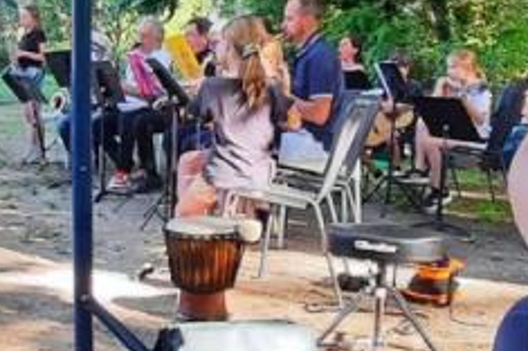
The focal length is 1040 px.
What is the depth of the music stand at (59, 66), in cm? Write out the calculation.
Edge pixels: (59, 48), (59, 87)
True size ≈ 35.4 cm
Apparent size = 87 − 48 = 39 px
Distance from the camera = focal length × true size / apparent size = 1040 × 35.4 / 39 = 944.0 cm
